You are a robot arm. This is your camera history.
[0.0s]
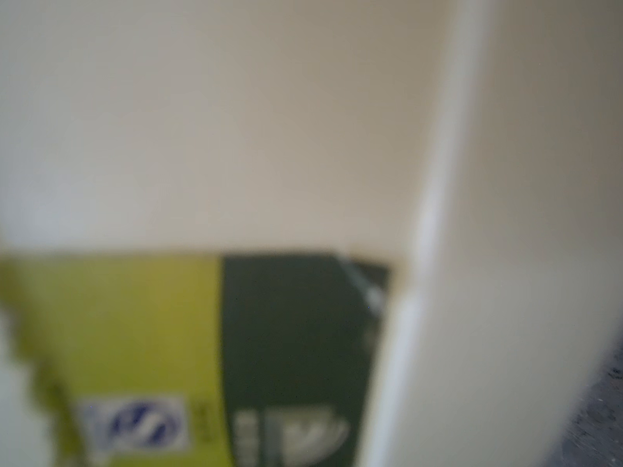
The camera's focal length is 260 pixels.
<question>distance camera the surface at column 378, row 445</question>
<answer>7.2 cm</answer>
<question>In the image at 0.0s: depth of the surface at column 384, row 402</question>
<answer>8.6 cm</answer>
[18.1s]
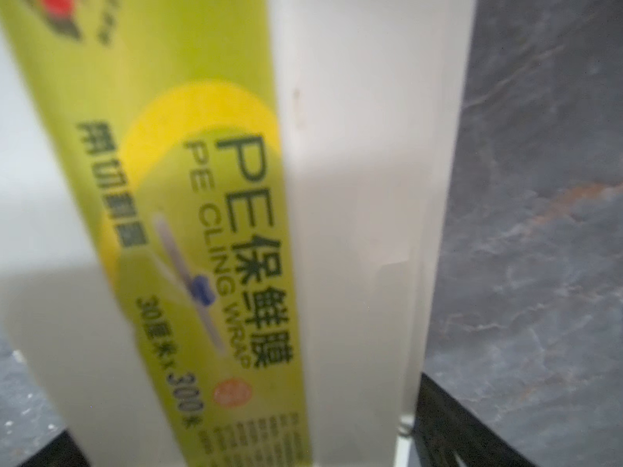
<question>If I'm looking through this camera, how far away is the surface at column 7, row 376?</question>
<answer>7.8 cm</answer>
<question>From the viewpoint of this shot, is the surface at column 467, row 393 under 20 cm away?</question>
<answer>yes</answer>
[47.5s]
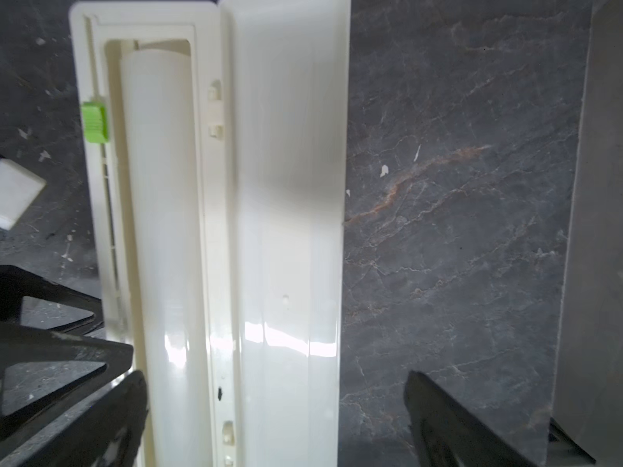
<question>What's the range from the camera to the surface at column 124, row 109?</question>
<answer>16.1 cm</answer>
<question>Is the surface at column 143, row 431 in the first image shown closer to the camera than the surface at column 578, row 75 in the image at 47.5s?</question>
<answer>yes</answer>
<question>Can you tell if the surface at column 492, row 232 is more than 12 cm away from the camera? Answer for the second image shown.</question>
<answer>no</answer>
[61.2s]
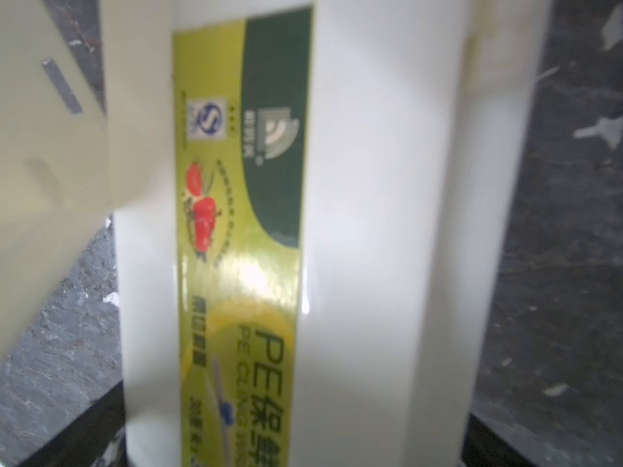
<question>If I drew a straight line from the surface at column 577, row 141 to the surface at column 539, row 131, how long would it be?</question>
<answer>1.0 cm</answer>
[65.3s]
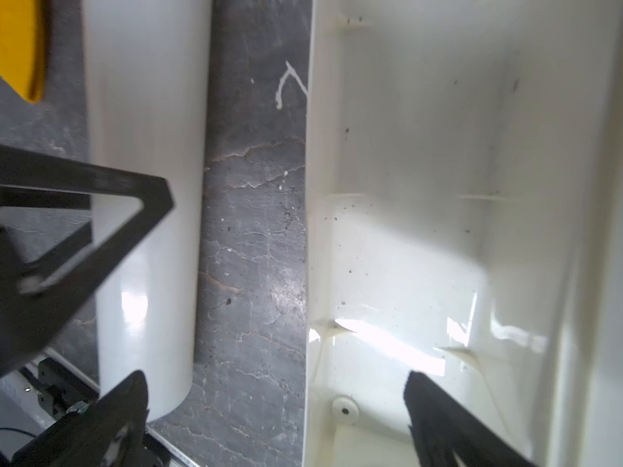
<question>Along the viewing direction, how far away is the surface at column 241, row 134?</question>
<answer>17.3 cm</answer>
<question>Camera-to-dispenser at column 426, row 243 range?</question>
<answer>15.5 cm</answer>
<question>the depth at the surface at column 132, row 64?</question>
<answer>12.6 cm</answer>
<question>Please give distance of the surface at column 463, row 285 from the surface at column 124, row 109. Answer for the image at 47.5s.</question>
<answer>32.9 cm</answer>
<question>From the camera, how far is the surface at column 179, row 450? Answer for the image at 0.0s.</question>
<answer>6.1 cm</answer>
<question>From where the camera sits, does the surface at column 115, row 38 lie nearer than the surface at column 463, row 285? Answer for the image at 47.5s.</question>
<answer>yes</answer>
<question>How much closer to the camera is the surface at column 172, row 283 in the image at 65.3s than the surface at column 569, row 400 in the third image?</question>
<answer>15.8 cm</answer>
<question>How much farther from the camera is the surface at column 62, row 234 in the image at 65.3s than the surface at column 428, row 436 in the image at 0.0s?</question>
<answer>17.1 cm</answer>
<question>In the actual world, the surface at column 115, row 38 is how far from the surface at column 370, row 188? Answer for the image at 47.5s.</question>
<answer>21.9 cm</answer>
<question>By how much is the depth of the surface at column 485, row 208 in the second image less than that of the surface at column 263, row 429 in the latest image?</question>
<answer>12.3 cm</answer>
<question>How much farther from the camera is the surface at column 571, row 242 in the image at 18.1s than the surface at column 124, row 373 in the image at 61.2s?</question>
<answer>3.5 cm</answer>
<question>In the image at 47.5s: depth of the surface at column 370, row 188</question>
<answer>25.8 cm</answer>
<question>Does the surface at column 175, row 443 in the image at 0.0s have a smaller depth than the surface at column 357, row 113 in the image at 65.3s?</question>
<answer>yes</answer>
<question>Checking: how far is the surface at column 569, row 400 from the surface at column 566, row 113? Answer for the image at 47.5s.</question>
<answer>28.6 cm</answer>
